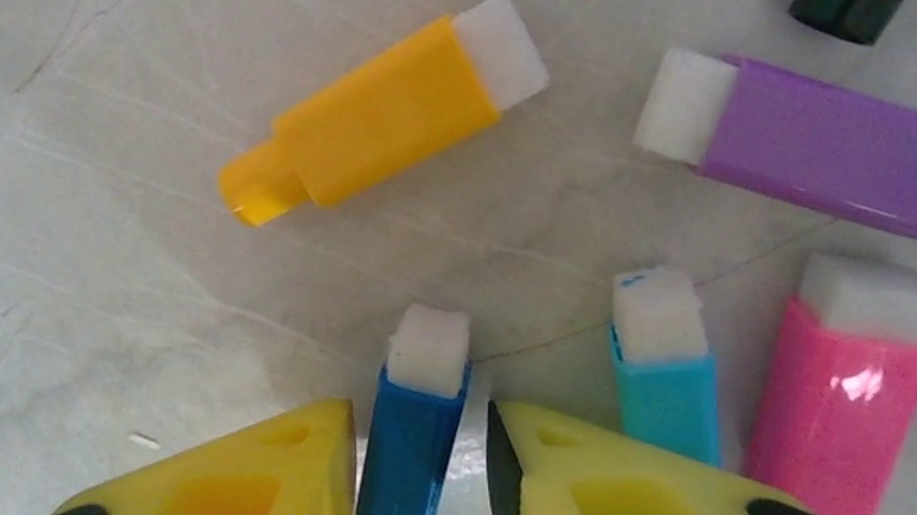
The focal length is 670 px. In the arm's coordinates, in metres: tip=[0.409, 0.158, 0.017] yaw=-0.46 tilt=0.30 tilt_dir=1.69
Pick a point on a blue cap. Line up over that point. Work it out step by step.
Blue cap: pixel (411, 444)
Going straight down, the gripper lands at: (423, 434)
Error right in the picture ≈ 0.000 m
Error up in the picture ≈ 0.004 m
Picture right, in the arm's axes = (cos(yaw), sin(yaw)) = (cos(-0.46), sin(-0.46)) = (0.896, -0.444)
Picture up, in the arm's axes = (-sin(yaw), cos(yaw)) = (0.444, 0.896)
Move = error right · picture right + error up · picture up = 0.000 · (0.896, -0.444) + 0.004 · (0.444, 0.896) = (0.002, 0.004) m
Goal = tip + move = (0.409, 0.158) + (0.002, 0.004) = (0.411, 0.162) m
Length of the move = √(0.002² + 0.004²) = 0.004 m
Lined up before moving (within 0.02 m)? 0.004 < 0.02, so yes
